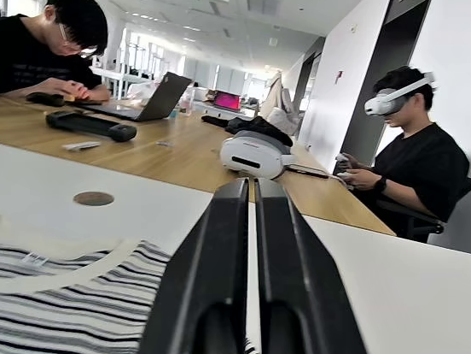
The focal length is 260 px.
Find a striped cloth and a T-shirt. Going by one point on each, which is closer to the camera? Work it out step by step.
Striped cloth: at (92, 316), depth ~ 20.1 cm
T-shirt: at (426, 162), depth ~ 99.8 cm
Depths: 20.1 < 99.8
Closer: striped cloth
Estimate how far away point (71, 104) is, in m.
1.019
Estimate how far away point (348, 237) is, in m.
0.454
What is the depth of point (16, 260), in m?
0.235
